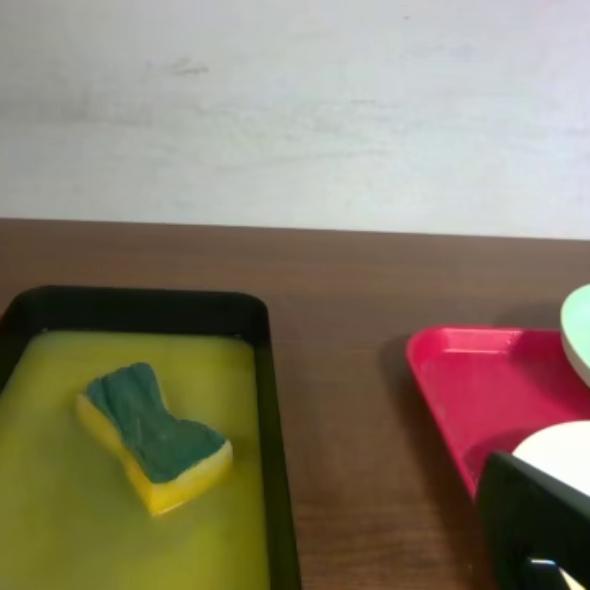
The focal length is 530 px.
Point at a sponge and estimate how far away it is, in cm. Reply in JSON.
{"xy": [156, 435], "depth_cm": 29.0}
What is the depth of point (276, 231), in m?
0.61
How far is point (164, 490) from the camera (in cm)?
27.1
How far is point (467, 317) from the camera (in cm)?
47.0
